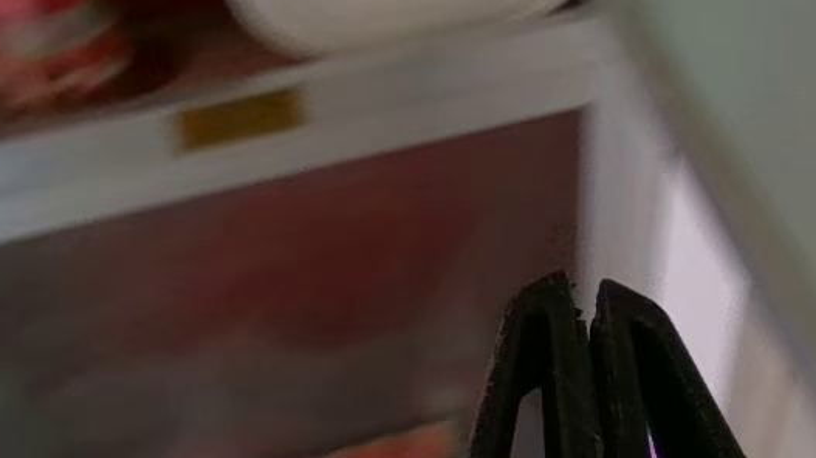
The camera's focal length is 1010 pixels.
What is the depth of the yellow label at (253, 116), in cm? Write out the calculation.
Real span ≈ 8.7 cm
Edges: (180, 132), (301, 106)
Apparent span = √((301 − 180)² + (132 − 106)²) = 124 px
Depth = focal length × real span / apparent span = 1010 × 8.7 / 124 = 70.9 cm
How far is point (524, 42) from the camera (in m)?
0.768
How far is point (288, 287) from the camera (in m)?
0.837
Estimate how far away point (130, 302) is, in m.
0.789
